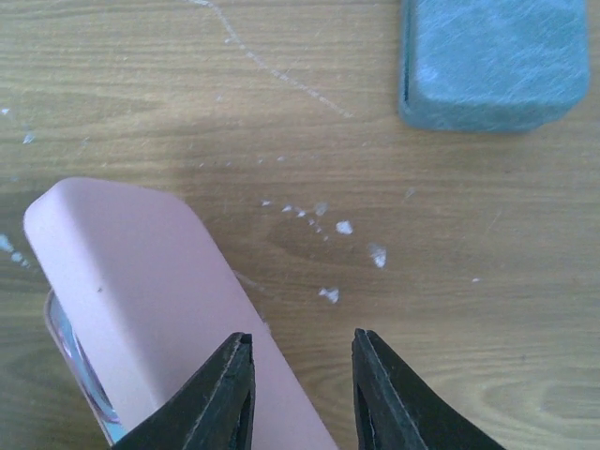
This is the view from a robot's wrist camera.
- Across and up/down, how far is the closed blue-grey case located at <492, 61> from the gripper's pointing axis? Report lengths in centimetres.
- 7.4 centimetres right, then 6.7 centimetres up
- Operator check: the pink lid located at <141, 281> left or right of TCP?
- left
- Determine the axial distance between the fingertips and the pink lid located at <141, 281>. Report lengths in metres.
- 0.015 metres
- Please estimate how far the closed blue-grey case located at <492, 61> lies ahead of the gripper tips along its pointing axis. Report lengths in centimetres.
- 8.3 centimetres
